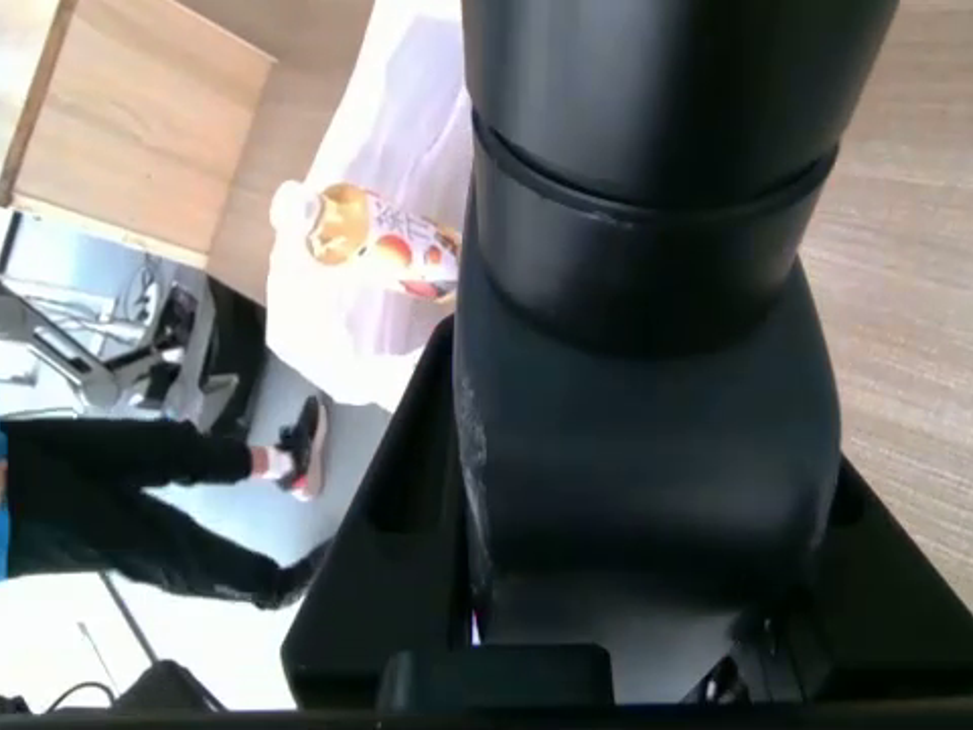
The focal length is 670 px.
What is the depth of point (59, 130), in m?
0.852
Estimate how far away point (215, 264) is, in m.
0.992
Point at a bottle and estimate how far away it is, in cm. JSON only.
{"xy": [367, 236], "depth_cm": 52.8}
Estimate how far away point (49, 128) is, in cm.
84.5
